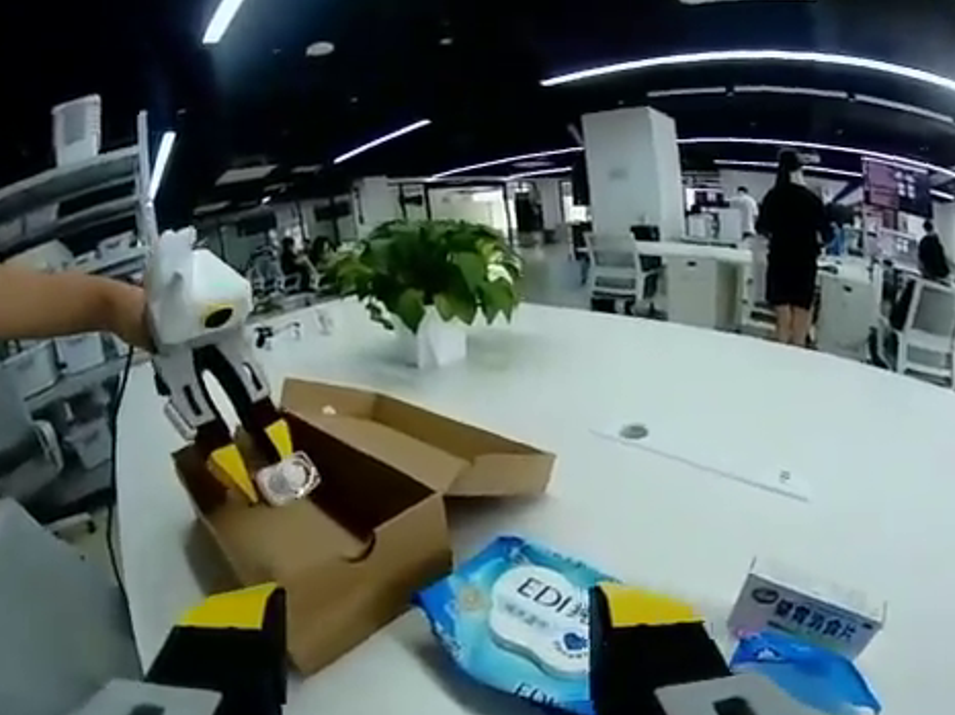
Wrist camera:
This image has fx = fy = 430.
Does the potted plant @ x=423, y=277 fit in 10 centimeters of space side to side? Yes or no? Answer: No
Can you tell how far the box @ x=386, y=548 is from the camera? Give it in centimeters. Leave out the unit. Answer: 28.3
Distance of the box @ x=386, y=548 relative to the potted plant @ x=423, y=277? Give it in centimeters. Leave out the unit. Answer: 56.4
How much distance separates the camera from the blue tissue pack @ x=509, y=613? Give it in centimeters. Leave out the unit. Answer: 25.2
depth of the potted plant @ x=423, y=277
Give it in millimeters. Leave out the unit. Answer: 747
